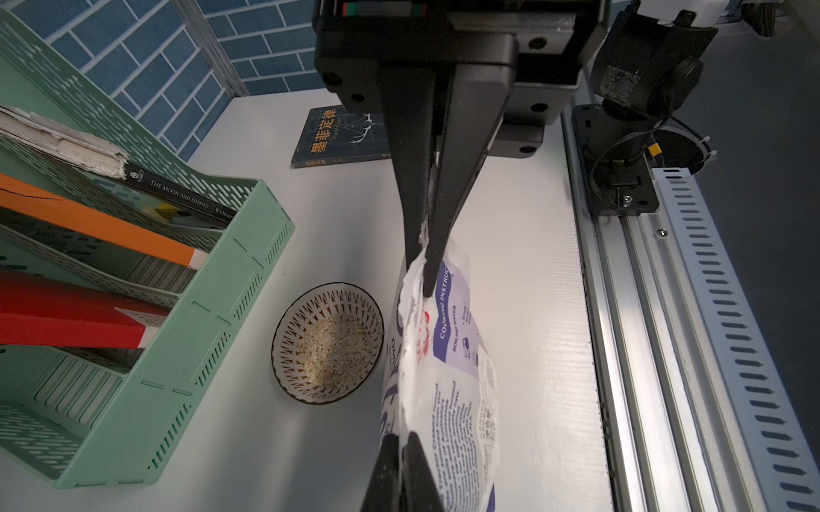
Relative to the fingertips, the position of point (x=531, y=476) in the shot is lower.
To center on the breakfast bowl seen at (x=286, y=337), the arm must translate left.
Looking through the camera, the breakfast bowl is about 293 mm away.
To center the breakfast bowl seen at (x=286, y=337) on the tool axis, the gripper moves 116 mm left and 98 mm down.
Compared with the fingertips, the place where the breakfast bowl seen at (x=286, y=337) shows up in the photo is higher.
